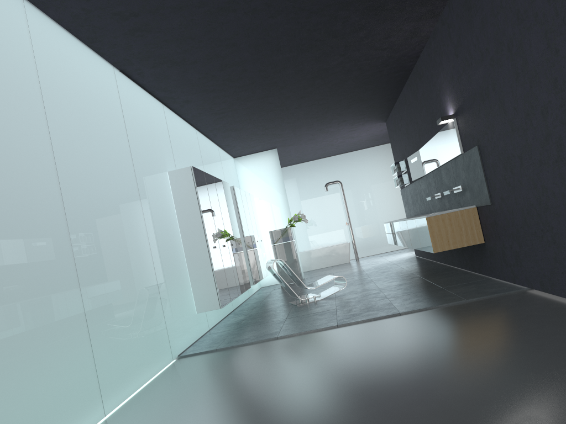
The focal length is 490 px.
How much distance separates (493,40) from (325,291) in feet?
17.3

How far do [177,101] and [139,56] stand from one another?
2010 millimetres

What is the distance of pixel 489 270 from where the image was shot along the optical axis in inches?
282

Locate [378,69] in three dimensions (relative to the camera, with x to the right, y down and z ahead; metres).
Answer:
(1.69, -2.72, 8.69)

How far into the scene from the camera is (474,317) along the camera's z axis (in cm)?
505

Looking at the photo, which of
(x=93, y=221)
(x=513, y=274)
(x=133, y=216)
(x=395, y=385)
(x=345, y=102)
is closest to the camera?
(x=395, y=385)

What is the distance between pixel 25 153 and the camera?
391 centimetres

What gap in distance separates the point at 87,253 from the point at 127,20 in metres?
2.51

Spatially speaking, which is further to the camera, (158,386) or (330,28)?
(330,28)

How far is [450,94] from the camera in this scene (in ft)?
23.7

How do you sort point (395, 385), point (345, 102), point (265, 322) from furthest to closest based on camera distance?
point (345, 102), point (265, 322), point (395, 385)

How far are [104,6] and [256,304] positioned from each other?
6609 mm

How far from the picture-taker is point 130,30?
17.7 feet

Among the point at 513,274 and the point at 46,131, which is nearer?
the point at 46,131

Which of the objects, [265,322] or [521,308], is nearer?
[521,308]

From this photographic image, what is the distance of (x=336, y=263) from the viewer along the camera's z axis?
53.5ft

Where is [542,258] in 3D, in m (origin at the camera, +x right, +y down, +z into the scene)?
(2.77, 0.38, 5.24)

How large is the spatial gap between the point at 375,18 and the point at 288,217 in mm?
7842

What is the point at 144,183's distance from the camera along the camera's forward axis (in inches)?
253

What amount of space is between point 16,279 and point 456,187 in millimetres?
6474

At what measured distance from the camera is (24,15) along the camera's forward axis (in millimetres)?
4335

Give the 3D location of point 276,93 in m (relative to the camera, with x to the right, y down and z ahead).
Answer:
(-0.11, -2.33, 8.80)

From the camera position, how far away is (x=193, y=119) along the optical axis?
9338 mm
